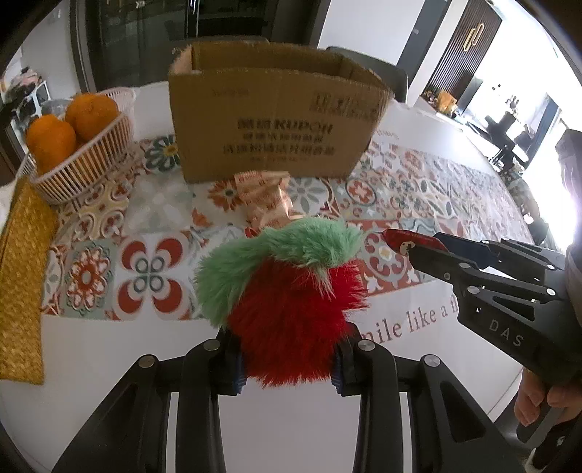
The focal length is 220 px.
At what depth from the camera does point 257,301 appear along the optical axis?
72 mm

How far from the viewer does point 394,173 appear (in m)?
0.349

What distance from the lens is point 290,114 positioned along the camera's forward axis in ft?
0.641

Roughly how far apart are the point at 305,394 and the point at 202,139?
27.2 centimetres

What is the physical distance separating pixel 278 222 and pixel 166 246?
0.125 meters

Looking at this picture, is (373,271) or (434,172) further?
(434,172)

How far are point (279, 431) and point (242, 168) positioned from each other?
287 mm

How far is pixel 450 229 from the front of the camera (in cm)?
31.6

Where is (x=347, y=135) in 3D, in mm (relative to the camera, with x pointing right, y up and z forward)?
(69, 130, 232)

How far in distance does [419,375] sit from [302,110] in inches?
8.94

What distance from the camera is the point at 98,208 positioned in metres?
0.219

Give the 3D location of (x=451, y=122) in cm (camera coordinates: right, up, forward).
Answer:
(194.9, 149.2, 181.7)

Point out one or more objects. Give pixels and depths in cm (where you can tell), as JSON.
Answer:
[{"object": "white tablecloth", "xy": [91, 357]}, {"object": "green tuft", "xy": [315, 243], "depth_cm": 7.5}]

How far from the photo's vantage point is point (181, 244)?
0.728 feet

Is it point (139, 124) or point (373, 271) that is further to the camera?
point (139, 124)

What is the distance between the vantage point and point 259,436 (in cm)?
15.0

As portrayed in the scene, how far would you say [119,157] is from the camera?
0.837ft

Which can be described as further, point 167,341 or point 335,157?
point 335,157
